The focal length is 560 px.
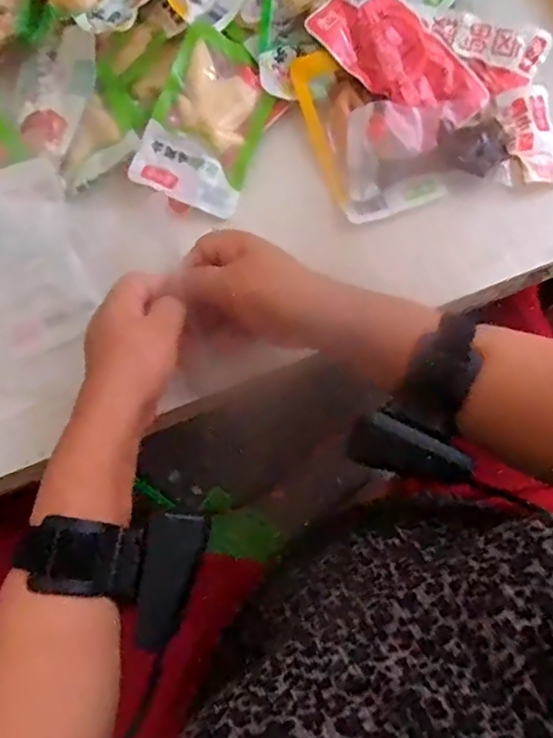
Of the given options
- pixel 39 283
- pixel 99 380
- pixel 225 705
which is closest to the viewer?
pixel 225 705

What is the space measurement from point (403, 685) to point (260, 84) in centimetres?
41.8

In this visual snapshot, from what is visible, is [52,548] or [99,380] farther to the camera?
[99,380]

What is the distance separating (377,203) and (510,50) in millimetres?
167

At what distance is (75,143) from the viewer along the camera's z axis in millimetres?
432

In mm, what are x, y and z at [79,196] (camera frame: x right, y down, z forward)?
(-148, -130, 424)

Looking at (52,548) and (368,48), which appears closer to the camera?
(52,548)

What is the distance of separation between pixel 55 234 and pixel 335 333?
0.230 meters

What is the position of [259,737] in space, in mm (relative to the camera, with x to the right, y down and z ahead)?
(-6, 127, 194)

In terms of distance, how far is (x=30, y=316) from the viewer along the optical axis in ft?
1.331

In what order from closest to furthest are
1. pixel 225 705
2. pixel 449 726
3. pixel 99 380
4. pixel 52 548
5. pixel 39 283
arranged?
pixel 449 726 < pixel 225 705 < pixel 52 548 < pixel 99 380 < pixel 39 283

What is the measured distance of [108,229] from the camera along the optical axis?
419mm

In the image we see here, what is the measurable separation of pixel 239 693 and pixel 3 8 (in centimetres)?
51.8

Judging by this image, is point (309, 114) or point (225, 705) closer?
point (225, 705)

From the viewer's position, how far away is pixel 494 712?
6.78 inches

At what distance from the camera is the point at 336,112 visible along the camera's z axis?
0.434 meters

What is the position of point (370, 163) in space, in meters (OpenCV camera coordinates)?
(0.071, -0.155, 0.425)

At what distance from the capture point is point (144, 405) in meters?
0.322

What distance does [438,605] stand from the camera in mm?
214

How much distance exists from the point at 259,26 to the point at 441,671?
0.460 meters

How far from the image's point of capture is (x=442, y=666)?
0.193 metres

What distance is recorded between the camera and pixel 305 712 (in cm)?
19.6

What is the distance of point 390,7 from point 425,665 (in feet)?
1.485
